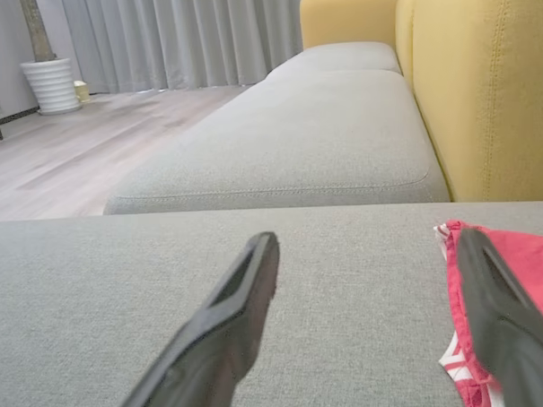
At what distance from the camera does the surface at (109, 275) appear?
41.4 cm

Compare the depth of the surface at (307, 324) and the surface at (240, 299); which is closer to the camera?
the surface at (240, 299)

depth from camera for the surface at (214, 127)
95.4 cm

Depth estimate for the surface at (130, 24), please.
400.1 cm

Is the surface at (27, 100) in front of the surface at (57, 302), as seen from the camera? True or false?
false

So how far is the surface at (240, 299) from the surface at (130, 24)?
435.1 cm

